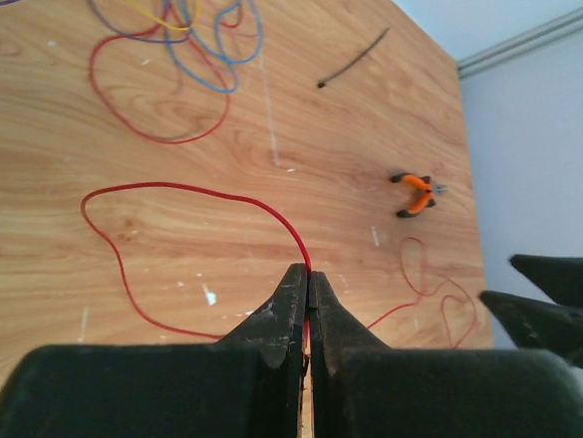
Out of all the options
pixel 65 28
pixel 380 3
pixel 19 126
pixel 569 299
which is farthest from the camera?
pixel 380 3

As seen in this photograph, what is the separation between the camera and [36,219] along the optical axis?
242mm

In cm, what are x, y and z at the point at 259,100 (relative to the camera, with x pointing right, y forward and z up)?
(-3.2, 39.4, 11.7)

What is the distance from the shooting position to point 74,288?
249 mm

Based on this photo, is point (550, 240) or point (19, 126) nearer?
point (19, 126)

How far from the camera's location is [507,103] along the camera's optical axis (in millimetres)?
825

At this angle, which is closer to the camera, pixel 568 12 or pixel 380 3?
pixel 380 3

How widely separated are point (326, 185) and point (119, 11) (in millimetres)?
252

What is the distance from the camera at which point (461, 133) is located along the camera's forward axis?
2.571ft

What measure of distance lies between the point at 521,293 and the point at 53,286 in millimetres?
806

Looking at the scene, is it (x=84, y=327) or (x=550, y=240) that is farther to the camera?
(x=550, y=240)

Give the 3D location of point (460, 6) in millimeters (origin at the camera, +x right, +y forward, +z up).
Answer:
(309, 707, 389)

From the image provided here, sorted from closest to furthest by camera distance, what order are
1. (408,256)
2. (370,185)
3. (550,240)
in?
(370,185) < (408,256) < (550,240)

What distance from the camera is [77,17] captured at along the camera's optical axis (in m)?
0.282

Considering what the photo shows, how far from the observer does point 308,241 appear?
409mm

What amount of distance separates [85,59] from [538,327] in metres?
0.415

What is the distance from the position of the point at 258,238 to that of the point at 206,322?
0.298 feet

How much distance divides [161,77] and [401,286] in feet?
1.263

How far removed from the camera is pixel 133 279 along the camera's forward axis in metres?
0.276

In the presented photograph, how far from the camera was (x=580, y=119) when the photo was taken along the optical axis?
0.723 metres

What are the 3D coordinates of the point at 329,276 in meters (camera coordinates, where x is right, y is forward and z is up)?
(0.042, 0.423, -0.063)

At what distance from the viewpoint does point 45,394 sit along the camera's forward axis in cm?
3.3

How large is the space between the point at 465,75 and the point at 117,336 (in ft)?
2.992
